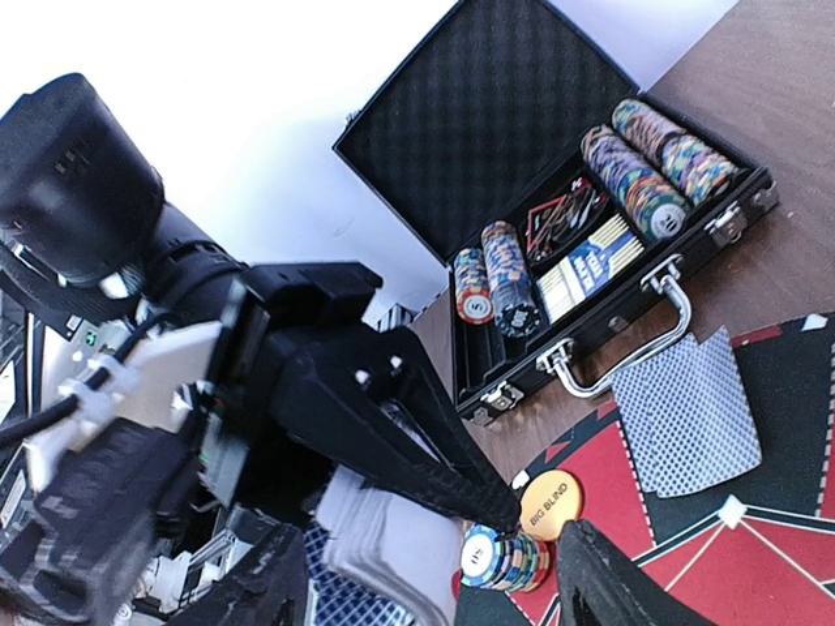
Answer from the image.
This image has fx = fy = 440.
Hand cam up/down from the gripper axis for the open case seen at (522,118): Up
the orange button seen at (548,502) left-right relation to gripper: Right
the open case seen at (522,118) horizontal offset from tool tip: Right: 4.1 inches
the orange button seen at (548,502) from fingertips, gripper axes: Right: 3.1 inches; down: 5.1 inches; forward: 5.0 inches
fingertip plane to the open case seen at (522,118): 16.4 inches
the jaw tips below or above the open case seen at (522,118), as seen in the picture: Below
